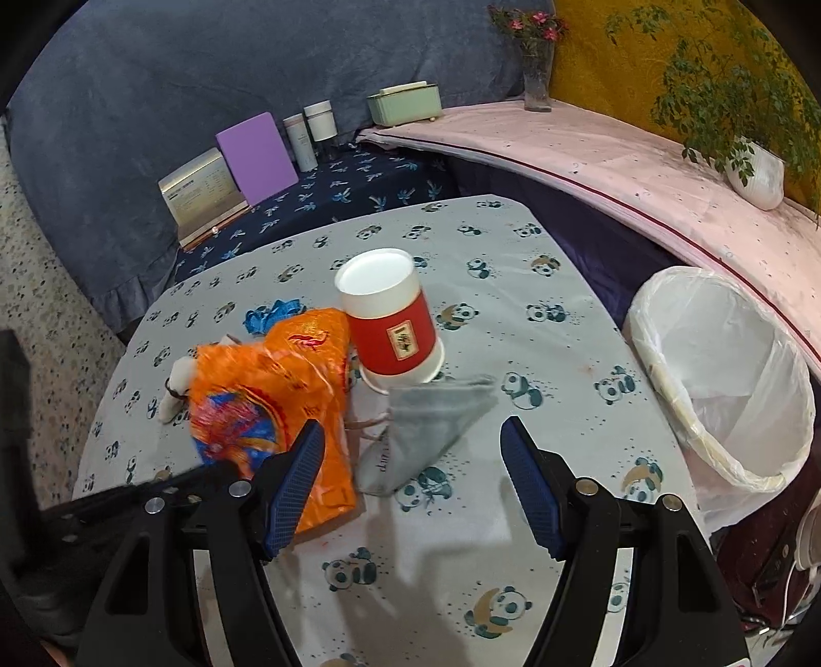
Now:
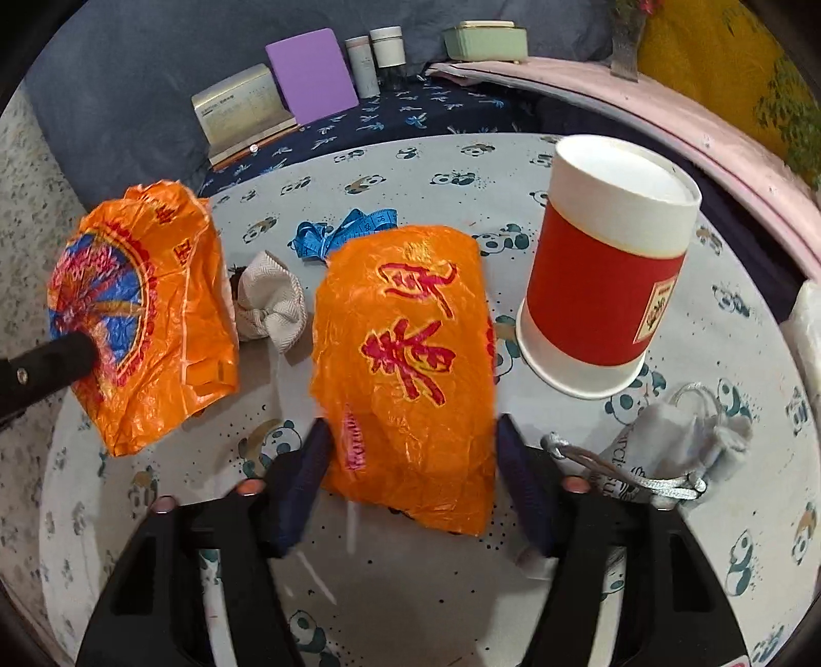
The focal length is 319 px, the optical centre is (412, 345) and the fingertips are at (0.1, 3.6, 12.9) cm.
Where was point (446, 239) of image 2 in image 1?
[326, 317]
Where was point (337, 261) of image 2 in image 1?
[268, 337]
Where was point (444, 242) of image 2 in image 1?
[325, 319]
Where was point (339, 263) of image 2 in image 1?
[269, 338]
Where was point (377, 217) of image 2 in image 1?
[289, 305]
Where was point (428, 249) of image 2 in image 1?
[314, 325]
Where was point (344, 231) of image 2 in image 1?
[272, 315]
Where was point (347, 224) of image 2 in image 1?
[274, 310]
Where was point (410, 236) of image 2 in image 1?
[307, 317]
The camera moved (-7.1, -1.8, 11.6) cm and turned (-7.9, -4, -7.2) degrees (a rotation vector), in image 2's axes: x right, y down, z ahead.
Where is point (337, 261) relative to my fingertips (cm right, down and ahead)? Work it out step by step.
Match in image 1: (268, 337)
Lens distortion: too large to triangulate
Depth by eye: about 14.2 cm
Right of the camera: about -3.5 cm
Down from the camera: about -3.9 cm
Offset = (right, down, depth) - fingertips = (-3.5, -3.9, 14.2) - (0.1, 3.6, 12.9) = (-3.6, -7.5, 1.3) cm
Between the fingers? no
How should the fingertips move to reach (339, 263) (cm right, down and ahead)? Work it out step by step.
Match in image 1: (269, 338)
Lens distortion: too large to triangulate
Depth by eye: about 14.1 cm
Right of the camera: about -3.4 cm
Down from the camera: about -3.8 cm
Offset = (right, down, depth) - fingertips = (-3.4, -3.8, 14.1) - (0.1, 3.6, 12.9) = (-3.5, -7.4, 1.2) cm
Between the fingers? no
